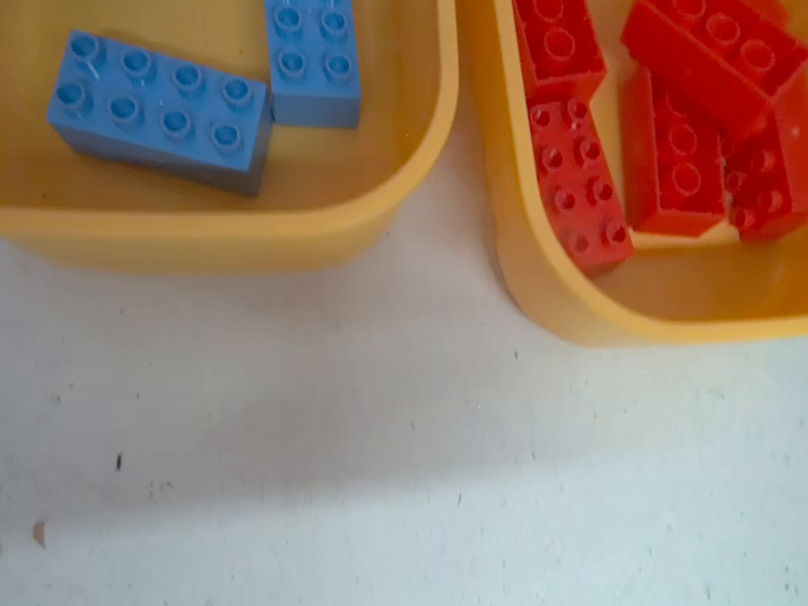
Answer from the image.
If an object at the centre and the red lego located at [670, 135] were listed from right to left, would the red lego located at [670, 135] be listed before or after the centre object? before
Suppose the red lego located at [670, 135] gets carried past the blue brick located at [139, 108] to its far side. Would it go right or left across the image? left
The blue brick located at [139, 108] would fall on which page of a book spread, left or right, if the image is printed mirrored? right
